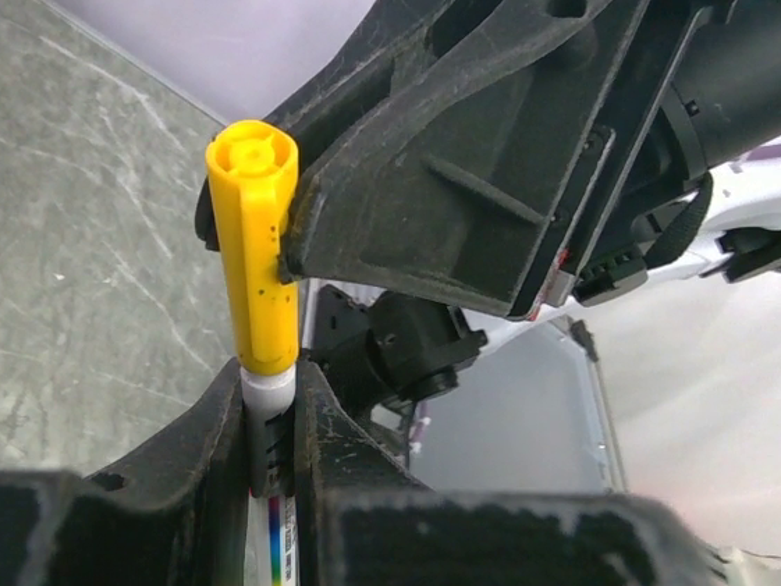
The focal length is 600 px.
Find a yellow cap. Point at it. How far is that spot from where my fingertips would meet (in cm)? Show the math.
Where the fingertips would meet: at (278, 372), depth ≈ 14.9 cm
Yellow cap: at (254, 148), depth ≈ 8.7 cm
Ahead = object depth - fingertip depth = 8.7 - 14.9 = -6.2 cm
Right of the fingertips ≈ -0.1 cm
Down from the fingertips ≈ -4.0 cm
Distance = √(ahead² + right² + down²) = √((-6.2)² + (-0.1)² + (-4.0)²) = 7.4 cm
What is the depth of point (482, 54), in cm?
10.6
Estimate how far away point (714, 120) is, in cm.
19.2
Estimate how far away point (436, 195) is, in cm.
11.7
